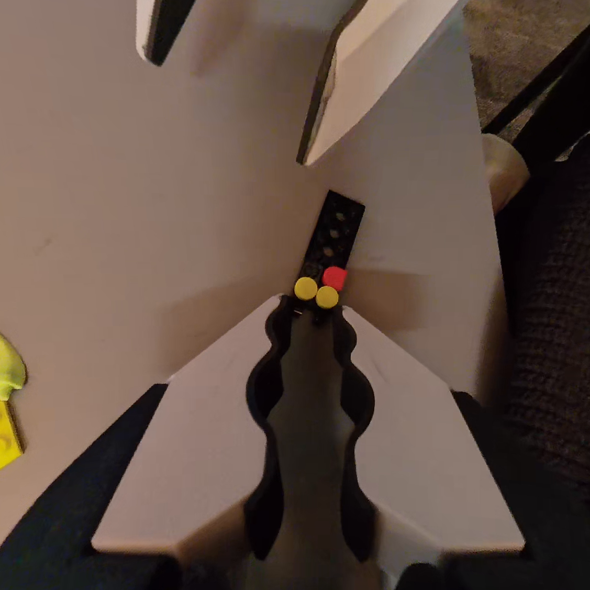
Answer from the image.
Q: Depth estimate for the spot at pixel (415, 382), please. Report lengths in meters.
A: Around 0.094 m
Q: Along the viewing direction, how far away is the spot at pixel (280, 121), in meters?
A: Around 0.178 m
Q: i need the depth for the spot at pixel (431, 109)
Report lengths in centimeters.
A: Around 20.5 cm
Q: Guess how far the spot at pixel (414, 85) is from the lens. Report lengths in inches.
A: Around 8.1 in
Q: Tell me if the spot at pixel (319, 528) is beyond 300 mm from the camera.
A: Nope
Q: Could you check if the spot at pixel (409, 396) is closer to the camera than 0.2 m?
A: Yep
